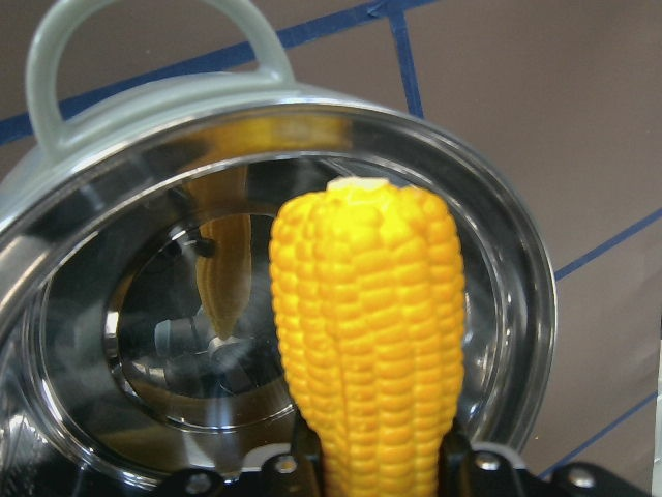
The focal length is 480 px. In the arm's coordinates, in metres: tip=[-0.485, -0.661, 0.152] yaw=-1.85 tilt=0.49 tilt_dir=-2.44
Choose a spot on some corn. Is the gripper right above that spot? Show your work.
Corn: pixel (368, 279)
Going straight down, the gripper lands at: (273, 292)
Offset right in the image ≈ -0.013 m, after correcting for the viewing angle (in raw pixels, the point is right of the landing spot)
Offset up in the image ≈ 0.064 m
Image right, in the arm's axes = (cos(yaw), sin(yaw)) = (cos(-1.85), sin(-1.85)) = (-0.276, -0.961)
Image up, in the arm's axes = (-sin(yaw), cos(yaw)) = (0.961, -0.276)
Move = offset right × image right + offset up × image up = -0.013 × (-0.276, -0.961) + 0.064 × (0.961, -0.276) = (0.065, -0.005) m
New position = tip + move = (-0.485, -0.661) + (0.065, -0.005) = (-0.420, -0.666) m
Distance to move = √(0.065² + (-0.005)²) = 0.065 m
Lined up (within 0.02 m)? 0.065 ≥ 0.02, so no
